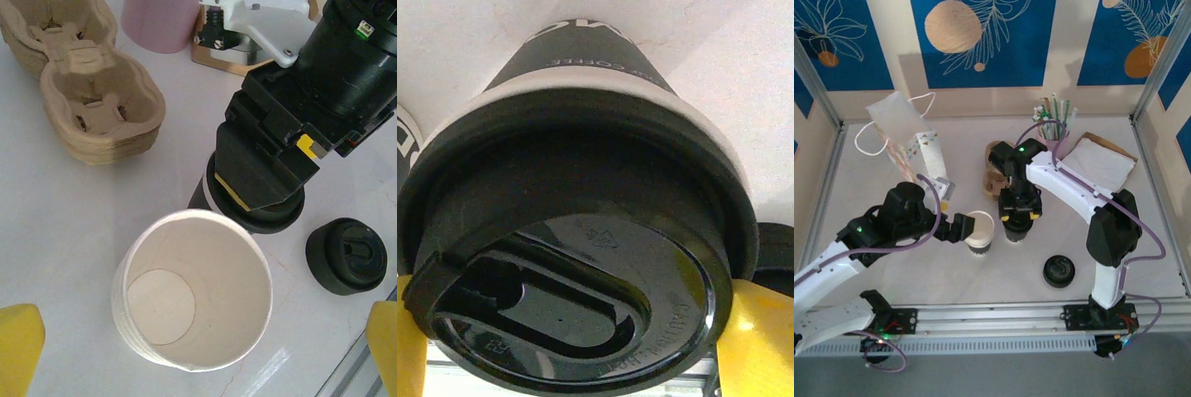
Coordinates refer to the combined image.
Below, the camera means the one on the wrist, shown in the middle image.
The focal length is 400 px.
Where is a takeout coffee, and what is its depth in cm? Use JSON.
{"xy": [582, 118], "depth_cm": 7.7}
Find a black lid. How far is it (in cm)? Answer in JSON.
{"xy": [572, 259], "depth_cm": 8.1}
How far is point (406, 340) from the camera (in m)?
0.08
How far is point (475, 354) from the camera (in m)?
0.10
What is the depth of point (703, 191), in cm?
8.6
